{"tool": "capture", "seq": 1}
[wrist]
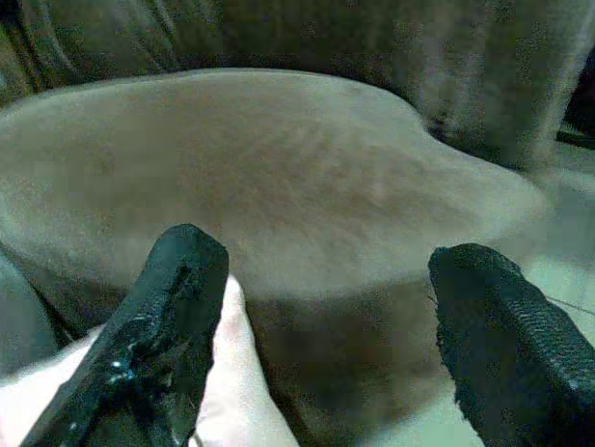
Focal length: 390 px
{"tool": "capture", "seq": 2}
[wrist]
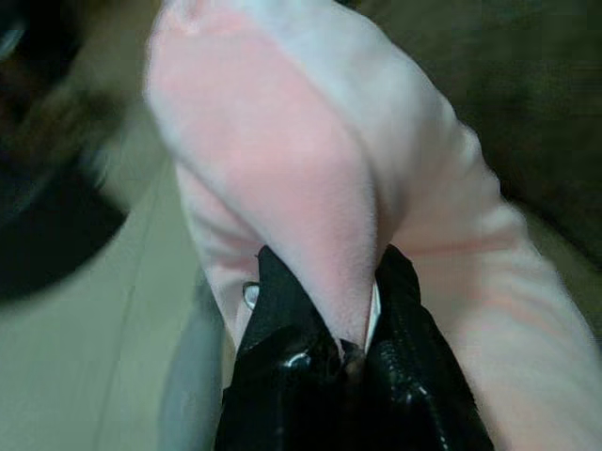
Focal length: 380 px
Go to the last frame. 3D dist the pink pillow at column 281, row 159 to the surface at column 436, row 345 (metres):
0.046
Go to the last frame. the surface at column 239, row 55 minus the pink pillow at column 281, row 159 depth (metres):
0.032
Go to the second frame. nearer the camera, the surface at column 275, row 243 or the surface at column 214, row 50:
surface at column 275, row 243
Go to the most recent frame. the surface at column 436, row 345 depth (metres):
0.060
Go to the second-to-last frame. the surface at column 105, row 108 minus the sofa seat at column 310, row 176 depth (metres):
0.149
